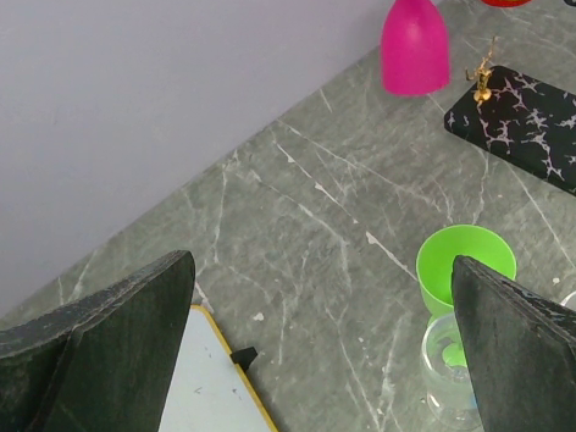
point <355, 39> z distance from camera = 79.0cm
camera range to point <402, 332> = 55.5cm
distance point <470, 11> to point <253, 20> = 40.8cm
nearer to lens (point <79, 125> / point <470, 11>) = point <79, 125>
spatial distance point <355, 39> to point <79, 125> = 45.1cm
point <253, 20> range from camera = 66.3cm
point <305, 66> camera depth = 76.5cm
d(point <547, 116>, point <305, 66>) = 37.1cm
